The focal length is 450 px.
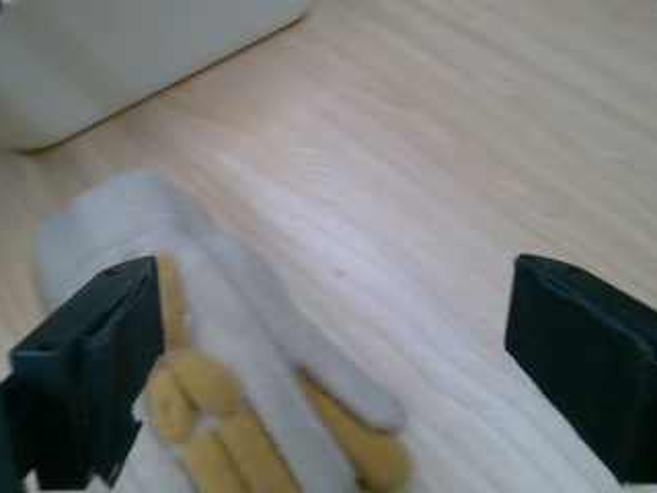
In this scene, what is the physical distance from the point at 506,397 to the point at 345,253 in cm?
10.3

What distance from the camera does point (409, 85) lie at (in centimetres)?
31.9

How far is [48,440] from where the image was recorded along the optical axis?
60 mm

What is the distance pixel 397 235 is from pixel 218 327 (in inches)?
4.49

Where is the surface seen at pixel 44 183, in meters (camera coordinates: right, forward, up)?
(-0.178, 0.266, 0.039)

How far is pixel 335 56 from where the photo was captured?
33.5 centimetres

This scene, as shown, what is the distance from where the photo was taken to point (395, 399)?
201mm

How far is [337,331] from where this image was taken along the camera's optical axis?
0.723 feet

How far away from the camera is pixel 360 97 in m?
0.312

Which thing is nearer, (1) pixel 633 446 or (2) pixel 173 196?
(1) pixel 633 446

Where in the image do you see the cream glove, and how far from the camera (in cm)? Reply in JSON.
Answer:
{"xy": [202, 272], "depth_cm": 19.2}

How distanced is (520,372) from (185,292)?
0.157m

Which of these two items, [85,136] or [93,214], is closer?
[93,214]

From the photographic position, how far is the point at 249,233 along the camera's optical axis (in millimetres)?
249

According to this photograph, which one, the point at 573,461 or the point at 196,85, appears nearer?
the point at 573,461

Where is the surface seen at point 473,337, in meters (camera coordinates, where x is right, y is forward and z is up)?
(0.070, 0.221, -0.044)

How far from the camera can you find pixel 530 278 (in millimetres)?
89
